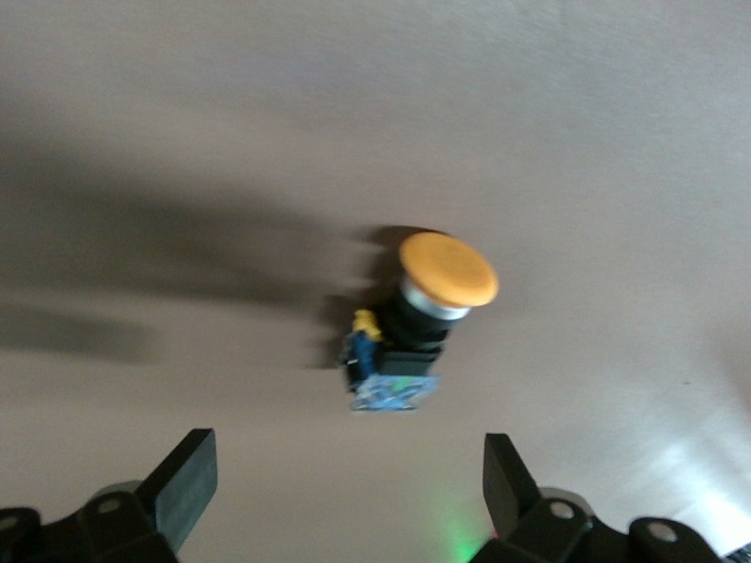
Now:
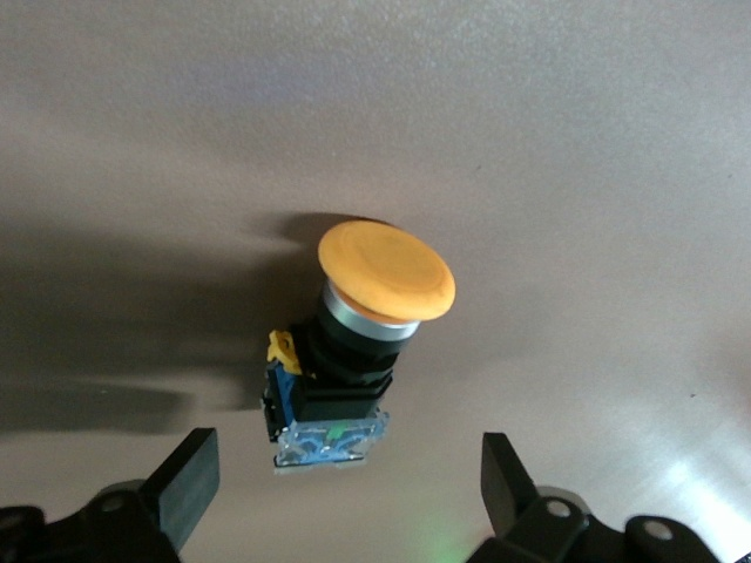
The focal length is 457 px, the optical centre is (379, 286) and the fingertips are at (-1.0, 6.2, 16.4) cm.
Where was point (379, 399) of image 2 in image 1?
[433, 362]
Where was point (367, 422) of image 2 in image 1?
[422, 380]
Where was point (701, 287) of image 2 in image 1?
[694, 290]
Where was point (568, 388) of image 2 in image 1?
[576, 369]
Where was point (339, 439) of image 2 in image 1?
[400, 391]
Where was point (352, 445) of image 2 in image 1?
[409, 397]
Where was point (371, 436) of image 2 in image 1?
[423, 392]
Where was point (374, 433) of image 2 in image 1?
[426, 389]
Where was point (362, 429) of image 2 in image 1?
[417, 385]
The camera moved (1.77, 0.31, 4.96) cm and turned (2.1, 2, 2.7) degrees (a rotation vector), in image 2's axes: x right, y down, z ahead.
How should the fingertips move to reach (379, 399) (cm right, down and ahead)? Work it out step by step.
In image 1: (433, 362)
Lens distortion: small
Corrected for the turn = (433, 362) rotated by (-2.1, -2, -2.7) degrees = (421, 377)
Disparity in x = 421 - 379 = 42 px
Pixels from centre = 421 - 379 = 42 px
Depth = (focal length × move right - pixels from centre × move ahead) / disparity = (457 × 1.77 - 42 × 4.96) / 42 = (808.89 - 208.32) / 42 = 600.57 / 42 = 14.3 cm
Right of the camera = (x - centre x) × depth / focal length = (379 - 379) × 14.3 / 457 = 0.0 cm
Down from the camera = (y - centre y) × depth / focal length = (399 - 286) × 14.3 / 457 = 3.5 cm
From the fingertips = (right, down, depth) - fingertips = (0.0, 3.5, 14.3) - (-1.0, 6.2, 16.4) = (1.0, -2.7, -2.1) cm
Is that point where the fingertips would close? no
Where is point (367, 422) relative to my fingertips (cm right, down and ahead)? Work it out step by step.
In image 1: (422, 380)
Lens distortion: small
Corrected for the turn = (422, 380) rotated by (-2.1, -2, -2.7) degrees = (411, 396)
Disparity in x = 411 - 367 = 44 px
Pixels from centre = 411 - 379 = 32 px
Depth = (focal length × move right - pixels from centre × move ahead) / disparity = (457 × 1.77 - 32 × 4.96) / 44 = (808.89 - 158.72) / 44 = 650.17 / 44 = 14.8 cm
Right of the camera = (x - centre x) × depth / focal length = (367 - 379) × 14.8 / 457 = -0.4 cm
Down from the camera = (y - centre y) × depth / focal length = (422 - 286) × 14.8 / 457 = 4.4 cm
From the fingertips = (right, down, depth) - fingertips = (-0.4, 4.4, 14.8) - (-1.0, 6.2, 16.4) = (0.6, -1.8, -1.6) cm
Is that point where the fingertips would close? no
